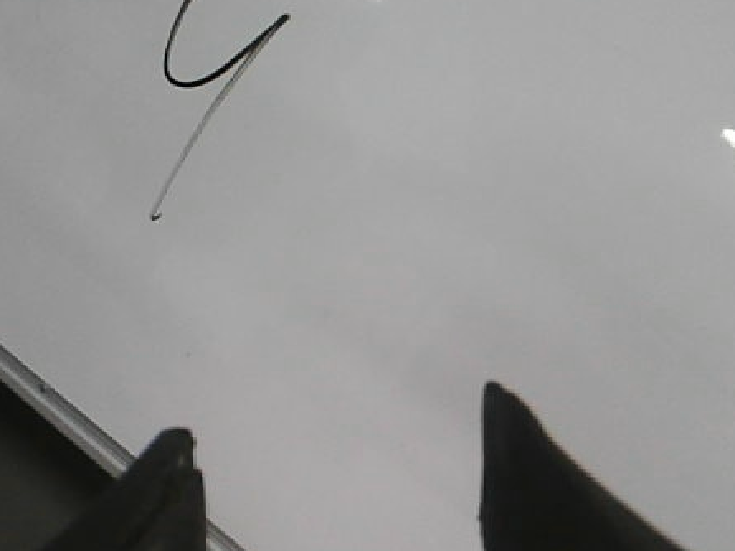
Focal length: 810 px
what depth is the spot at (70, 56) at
Looks like 17.7 inches.
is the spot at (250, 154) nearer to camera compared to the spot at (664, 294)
No
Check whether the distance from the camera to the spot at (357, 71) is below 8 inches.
No
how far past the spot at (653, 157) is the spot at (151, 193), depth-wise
Estimated 4.2 inches.
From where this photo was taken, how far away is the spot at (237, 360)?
Maybe 16.6 inches.
